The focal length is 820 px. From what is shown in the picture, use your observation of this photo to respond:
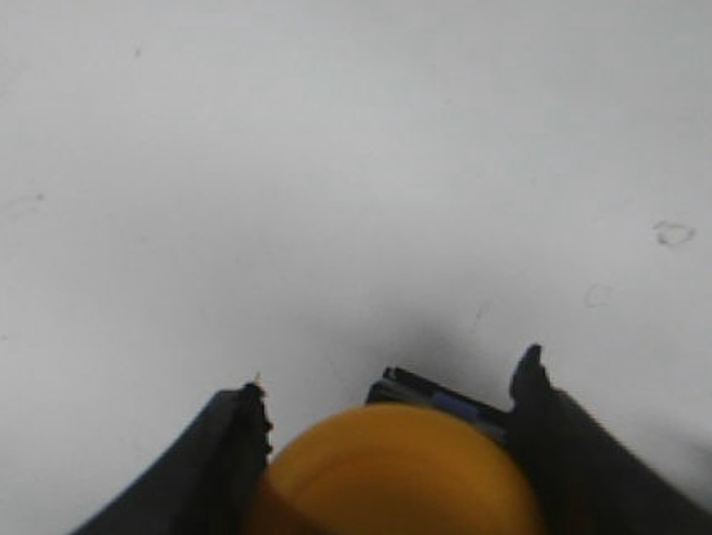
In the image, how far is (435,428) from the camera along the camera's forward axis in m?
0.109

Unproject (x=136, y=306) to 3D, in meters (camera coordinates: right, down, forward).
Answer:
(-0.052, 0.009, 0.198)

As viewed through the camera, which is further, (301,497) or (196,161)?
(196,161)

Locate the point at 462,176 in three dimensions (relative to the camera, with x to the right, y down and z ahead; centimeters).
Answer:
(2.6, -2.2, 19.7)

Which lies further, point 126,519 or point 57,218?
point 57,218

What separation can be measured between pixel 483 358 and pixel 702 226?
0.061 metres

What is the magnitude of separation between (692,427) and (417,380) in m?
0.066

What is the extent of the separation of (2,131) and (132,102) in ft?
0.105

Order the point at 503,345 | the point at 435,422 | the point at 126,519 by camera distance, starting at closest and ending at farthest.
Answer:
the point at 126,519 → the point at 435,422 → the point at 503,345

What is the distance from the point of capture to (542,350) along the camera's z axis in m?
0.194

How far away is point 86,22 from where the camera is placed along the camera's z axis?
0.667 ft

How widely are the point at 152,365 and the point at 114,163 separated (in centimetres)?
5.0

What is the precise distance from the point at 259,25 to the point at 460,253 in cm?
7.4

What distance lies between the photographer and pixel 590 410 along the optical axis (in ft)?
0.634

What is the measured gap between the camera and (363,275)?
0.197m

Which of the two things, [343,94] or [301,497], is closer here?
[301,497]

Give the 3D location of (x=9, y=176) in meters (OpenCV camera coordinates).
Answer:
(-0.083, -0.022, 0.201)

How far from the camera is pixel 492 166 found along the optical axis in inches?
7.77

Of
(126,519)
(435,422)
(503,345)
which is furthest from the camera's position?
(503,345)

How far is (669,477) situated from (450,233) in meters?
0.076

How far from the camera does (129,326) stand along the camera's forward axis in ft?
0.649

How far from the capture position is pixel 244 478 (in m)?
0.117

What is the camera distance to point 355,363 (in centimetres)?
19.6
